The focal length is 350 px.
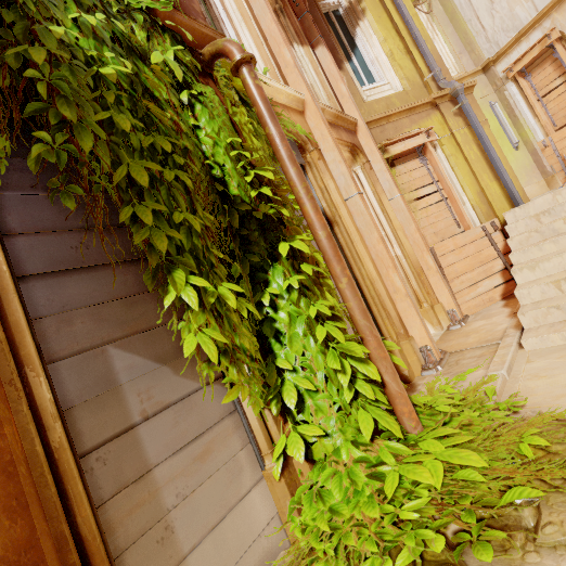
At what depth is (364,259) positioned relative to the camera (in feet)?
17.5

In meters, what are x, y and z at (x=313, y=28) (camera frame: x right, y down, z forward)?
(0.66, -5.57, 7.43)

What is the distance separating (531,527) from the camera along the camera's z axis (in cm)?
203

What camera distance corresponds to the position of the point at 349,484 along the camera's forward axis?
2.51 m

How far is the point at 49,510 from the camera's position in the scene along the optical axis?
5.31 feet

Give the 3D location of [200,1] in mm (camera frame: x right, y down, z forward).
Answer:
(-1276, -4312, 5092)

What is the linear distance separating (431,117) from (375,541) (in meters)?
8.36

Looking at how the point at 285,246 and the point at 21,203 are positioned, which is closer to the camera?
the point at 21,203

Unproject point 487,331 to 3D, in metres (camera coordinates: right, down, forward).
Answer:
(3.31, 0.77, 5.88)

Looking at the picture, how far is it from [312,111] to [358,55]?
4531 millimetres

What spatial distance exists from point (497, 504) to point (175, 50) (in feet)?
13.9

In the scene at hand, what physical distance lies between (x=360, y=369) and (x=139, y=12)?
3.57 m

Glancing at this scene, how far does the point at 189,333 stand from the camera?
6.95 ft

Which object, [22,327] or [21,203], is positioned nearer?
[22,327]

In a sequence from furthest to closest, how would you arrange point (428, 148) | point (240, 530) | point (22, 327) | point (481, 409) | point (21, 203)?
point (428, 148)
point (481, 409)
point (240, 530)
point (21, 203)
point (22, 327)

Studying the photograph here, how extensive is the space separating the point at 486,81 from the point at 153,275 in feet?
44.7

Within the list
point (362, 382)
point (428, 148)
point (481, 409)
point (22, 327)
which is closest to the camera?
point (22, 327)

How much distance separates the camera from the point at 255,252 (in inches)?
116

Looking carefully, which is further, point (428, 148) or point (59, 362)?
point (428, 148)

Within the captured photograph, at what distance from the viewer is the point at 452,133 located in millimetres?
7938

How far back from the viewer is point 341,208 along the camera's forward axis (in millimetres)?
5394

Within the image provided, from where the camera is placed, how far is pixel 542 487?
2.07m

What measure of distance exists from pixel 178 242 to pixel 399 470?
216 centimetres
